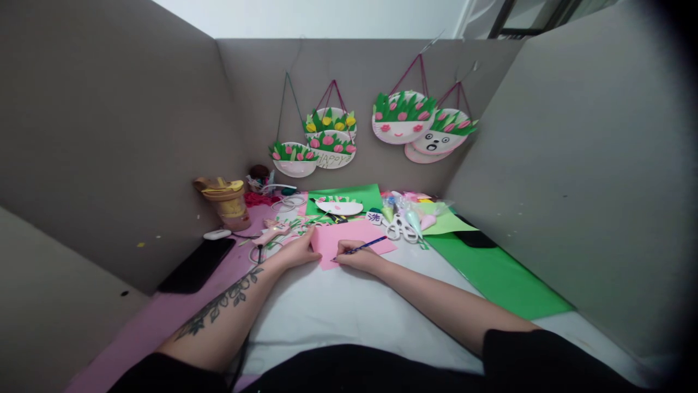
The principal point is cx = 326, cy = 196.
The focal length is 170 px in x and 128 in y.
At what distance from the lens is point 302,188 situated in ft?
2.461

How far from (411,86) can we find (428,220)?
52.4 cm

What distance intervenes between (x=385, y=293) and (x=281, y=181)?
61.1 centimetres

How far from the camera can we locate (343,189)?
735 mm

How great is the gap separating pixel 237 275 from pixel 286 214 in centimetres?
26.9

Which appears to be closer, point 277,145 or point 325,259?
point 325,259

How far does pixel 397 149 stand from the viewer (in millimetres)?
623

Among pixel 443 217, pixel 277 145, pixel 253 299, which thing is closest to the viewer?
pixel 253 299

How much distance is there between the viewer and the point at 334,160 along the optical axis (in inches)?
24.61

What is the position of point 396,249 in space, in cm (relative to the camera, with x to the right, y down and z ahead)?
(18.2, 18.4, 44.7)

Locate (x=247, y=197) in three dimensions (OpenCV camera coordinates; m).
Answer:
(-0.293, 0.006, 0.635)

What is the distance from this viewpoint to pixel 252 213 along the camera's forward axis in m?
0.595

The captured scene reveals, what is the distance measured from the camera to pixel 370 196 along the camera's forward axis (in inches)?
27.07

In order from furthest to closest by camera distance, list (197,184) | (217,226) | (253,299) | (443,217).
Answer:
(443,217) → (217,226) → (197,184) → (253,299)

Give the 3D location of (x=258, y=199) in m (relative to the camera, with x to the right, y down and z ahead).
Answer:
(-0.254, 0.016, 0.642)

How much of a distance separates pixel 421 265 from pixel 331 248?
0.711 ft

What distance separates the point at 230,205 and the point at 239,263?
191 mm

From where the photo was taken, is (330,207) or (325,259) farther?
(330,207)

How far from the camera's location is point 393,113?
1.698 ft

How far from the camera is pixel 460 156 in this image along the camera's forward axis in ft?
2.062

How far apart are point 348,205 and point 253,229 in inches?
12.78

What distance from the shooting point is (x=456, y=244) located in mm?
470

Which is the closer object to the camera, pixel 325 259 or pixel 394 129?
pixel 325 259
